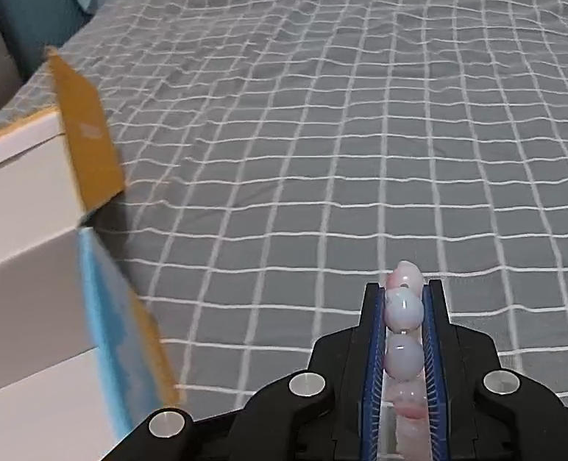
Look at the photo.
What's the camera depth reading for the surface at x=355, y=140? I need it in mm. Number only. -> 479
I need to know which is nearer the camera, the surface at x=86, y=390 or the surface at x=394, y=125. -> surface at x=86, y=390
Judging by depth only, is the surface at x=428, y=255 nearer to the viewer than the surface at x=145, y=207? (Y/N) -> Y
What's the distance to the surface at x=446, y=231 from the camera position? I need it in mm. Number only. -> 367
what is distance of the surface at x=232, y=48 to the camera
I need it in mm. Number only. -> 696
